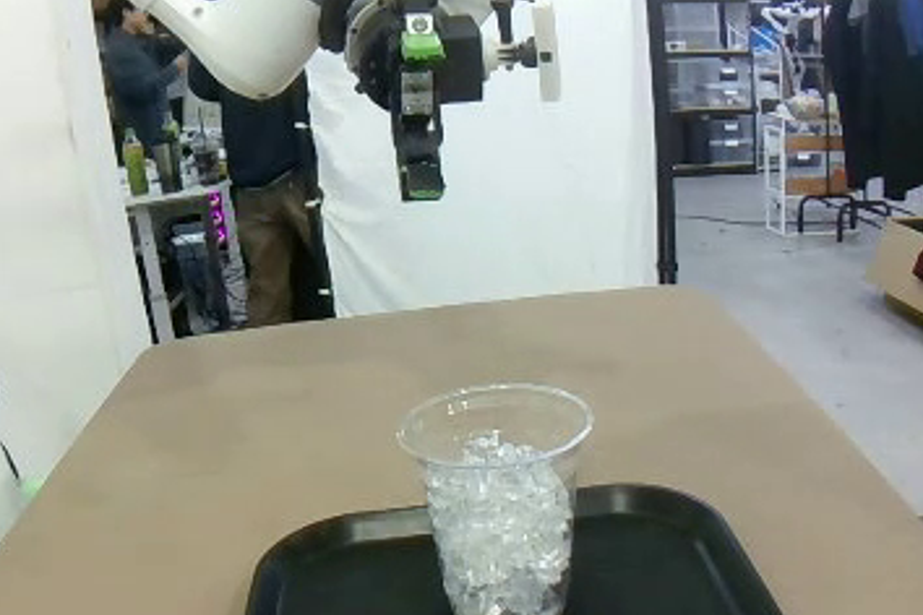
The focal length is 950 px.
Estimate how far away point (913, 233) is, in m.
3.077
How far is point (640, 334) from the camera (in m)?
0.803
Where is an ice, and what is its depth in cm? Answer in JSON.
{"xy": [499, 506], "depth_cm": 40.3}
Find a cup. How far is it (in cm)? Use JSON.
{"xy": [494, 446], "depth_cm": 43.4}
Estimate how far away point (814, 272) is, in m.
3.800
